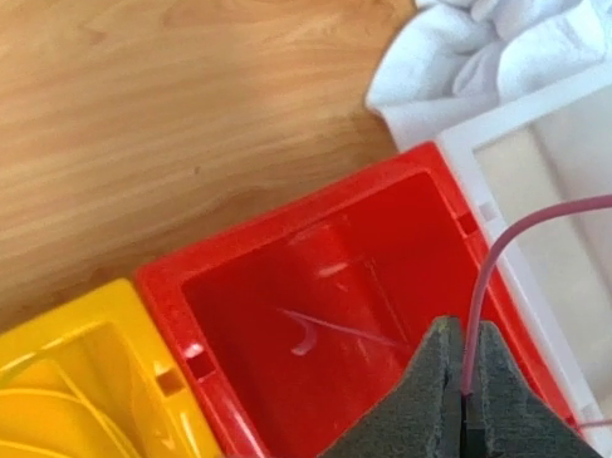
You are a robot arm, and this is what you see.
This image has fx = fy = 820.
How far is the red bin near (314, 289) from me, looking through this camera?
36.0 cm.
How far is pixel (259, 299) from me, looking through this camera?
35.1 cm.
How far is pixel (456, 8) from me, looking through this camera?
39.7 cm.
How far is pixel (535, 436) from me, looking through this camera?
8.7 cm.
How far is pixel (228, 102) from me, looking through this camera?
36.4 cm.
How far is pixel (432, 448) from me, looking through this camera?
8.5 cm.
